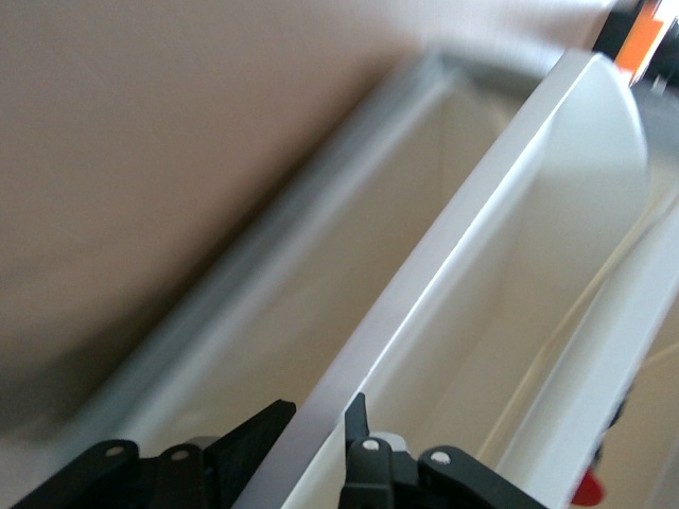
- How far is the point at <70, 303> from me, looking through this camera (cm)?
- 14.5cm
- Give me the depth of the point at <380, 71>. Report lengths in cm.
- 21.6cm
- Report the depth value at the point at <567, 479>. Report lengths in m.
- 0.130m
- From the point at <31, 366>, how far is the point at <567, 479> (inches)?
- 7.3in
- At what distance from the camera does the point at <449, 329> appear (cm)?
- 28.1cm
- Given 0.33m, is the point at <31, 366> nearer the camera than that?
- Yes
